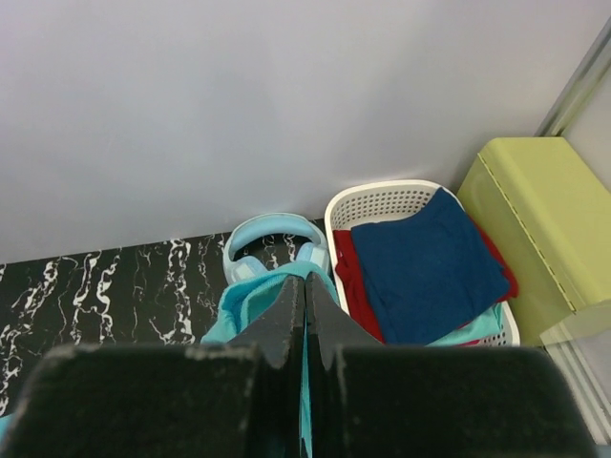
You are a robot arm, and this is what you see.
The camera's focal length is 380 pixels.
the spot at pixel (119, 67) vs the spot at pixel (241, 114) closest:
The spot at pixel (119, 67).
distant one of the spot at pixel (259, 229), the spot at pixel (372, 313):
The spot at pixel (259, 229).
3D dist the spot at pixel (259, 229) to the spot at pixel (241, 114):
24.2 centimeters.
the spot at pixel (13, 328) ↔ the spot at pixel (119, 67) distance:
49.8 centimeters.
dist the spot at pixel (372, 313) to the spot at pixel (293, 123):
30.6 centimeters.
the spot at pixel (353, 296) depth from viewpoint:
57.3 centimeters.
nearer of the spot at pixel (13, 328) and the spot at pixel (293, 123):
The spot at pixel (293, 123).
